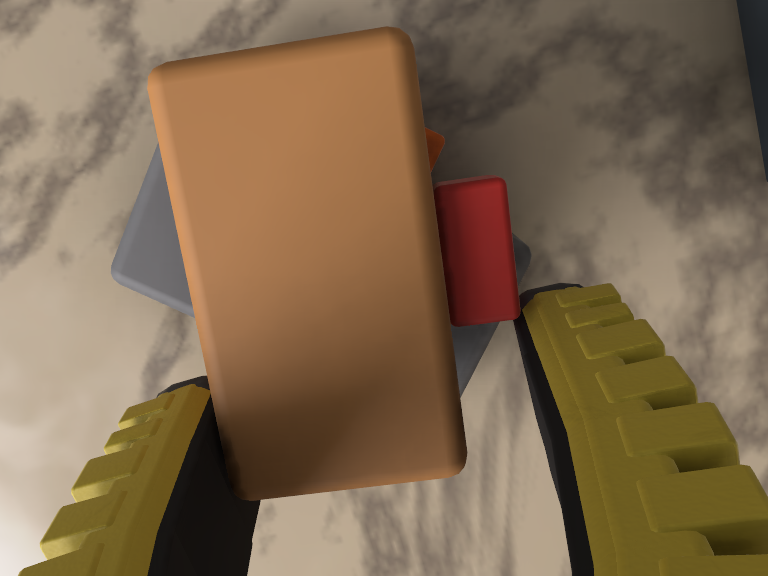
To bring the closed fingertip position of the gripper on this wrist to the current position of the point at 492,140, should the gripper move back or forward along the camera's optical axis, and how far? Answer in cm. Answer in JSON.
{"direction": "forward", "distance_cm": 4.2}

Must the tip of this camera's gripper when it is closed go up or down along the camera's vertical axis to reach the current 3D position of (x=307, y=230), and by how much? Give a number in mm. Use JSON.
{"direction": "up", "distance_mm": 34}

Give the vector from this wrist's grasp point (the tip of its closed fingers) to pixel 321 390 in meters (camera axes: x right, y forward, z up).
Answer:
(-0.010, -0.018, 0.006)

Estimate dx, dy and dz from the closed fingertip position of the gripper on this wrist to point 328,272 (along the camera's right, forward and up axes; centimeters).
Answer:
(-0.9, -2.2, 2.7)

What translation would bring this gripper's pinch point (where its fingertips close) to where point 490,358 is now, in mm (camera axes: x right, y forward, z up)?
(31, 54, 4)

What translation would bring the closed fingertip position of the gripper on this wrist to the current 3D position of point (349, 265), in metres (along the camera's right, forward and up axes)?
(-0.005, -0.022, 0.028)

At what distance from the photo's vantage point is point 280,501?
20.4cm

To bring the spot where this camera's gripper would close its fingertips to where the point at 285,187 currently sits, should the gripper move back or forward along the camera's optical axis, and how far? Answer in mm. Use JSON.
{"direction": "back", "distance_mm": 25}

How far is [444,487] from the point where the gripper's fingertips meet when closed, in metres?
0.07

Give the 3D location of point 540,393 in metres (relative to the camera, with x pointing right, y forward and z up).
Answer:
(0.024, 0.104, -0.016)

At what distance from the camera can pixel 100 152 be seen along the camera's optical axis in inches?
7.27

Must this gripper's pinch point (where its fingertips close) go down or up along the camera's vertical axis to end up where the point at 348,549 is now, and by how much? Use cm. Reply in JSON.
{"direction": "down", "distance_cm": 5.5}

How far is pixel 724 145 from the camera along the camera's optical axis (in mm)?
179

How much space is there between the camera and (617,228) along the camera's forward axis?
7.25 inches

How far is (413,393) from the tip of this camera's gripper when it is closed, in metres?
0.02

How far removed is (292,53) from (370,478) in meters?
0.07

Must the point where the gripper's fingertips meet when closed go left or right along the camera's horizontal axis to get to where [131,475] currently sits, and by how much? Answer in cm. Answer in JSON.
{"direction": "left", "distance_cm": 4.0}

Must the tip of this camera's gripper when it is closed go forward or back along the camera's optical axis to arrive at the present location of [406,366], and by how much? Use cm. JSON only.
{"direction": "back", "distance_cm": 1.9}

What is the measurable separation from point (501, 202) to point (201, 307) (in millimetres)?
55

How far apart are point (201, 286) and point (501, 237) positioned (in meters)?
0.05
